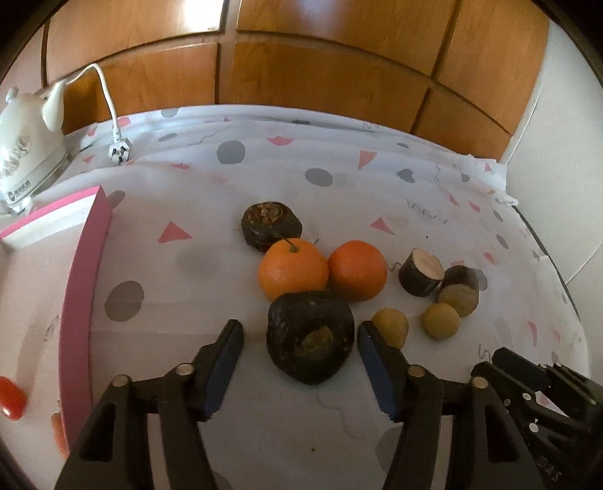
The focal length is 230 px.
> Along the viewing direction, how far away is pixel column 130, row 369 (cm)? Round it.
9 centimeters.
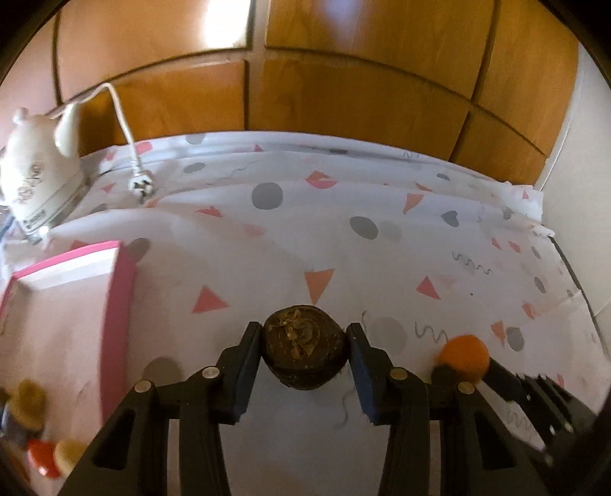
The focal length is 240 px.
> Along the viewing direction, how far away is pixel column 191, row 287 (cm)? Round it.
16 centimeters.
